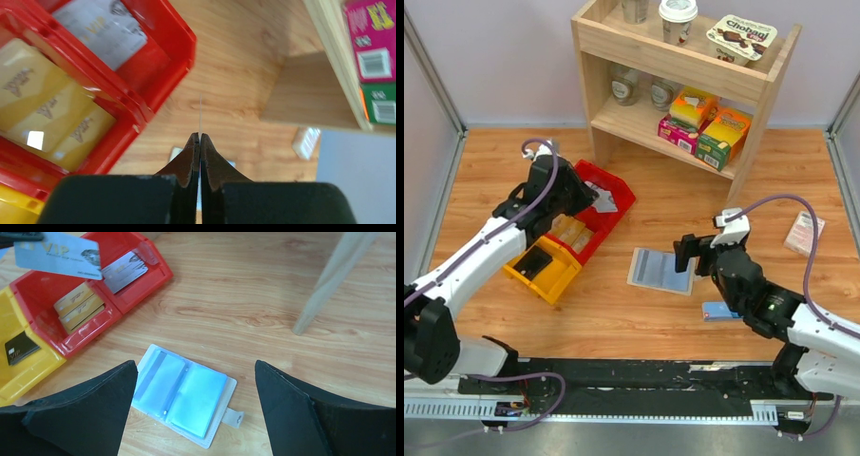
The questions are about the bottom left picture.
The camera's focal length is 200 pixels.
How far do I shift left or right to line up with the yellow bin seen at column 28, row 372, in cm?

Probably 26.6 centimeters left.

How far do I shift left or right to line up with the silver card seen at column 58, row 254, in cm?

Probably 15.7 centimeters left.

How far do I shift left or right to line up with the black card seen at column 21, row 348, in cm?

Probably 33.8 centimeters left.

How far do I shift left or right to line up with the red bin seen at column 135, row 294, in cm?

Probably 10.4 centimeters left.

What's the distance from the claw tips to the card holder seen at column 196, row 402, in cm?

Roughly 15.6 centimeters.

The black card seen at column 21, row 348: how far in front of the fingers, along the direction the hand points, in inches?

Close to 6.2 inches.

